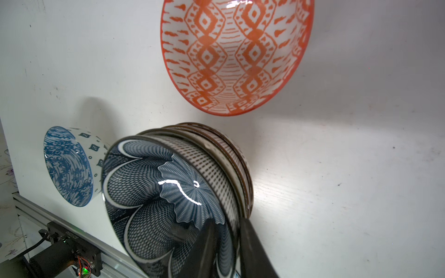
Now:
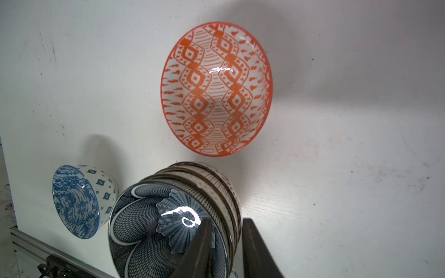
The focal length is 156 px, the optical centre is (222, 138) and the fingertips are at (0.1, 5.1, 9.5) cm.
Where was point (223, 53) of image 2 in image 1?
out of view
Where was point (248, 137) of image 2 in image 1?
[272, 90]
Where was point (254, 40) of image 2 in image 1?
out of view
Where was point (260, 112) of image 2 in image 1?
[289, 58]
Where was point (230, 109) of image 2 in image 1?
[245, 64]
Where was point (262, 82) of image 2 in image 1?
[294, 19]
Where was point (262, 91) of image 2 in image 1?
[293, 32]
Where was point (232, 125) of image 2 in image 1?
[247, 84]
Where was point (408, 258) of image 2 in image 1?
out of view
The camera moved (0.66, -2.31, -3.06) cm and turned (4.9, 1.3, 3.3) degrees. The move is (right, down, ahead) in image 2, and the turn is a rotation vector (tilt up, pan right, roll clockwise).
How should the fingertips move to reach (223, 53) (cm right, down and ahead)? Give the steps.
Match in image 1: out of view, so can't triangulate
Depth ≈ 17.2 cm
Right of the camera ≈ 0.0 cm
Down from the camera ≈ -8.8 cm
Offset = (right, down, depth) − fingertips = (0.0, -8.8, 17.2) − (0.1, 5.1, 9.5) = (-0.1, -13.9, 7.7) cm
Between the fingers? no
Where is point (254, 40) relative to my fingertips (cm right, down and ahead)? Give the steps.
Match in image 1: out of view, so can't triangulate
Depth ≈ 13.1 cm
Right of the camera ≈ 2.6 cm
Down from the camera ≈ -7.6 cm
Offset = (right, down, depth) − fingertips = (2.6, -7.6, 13.1) − (0.1, 5.1, 9.5) = (2.5, -12.7, 3.6) cm
Between the fingers? no
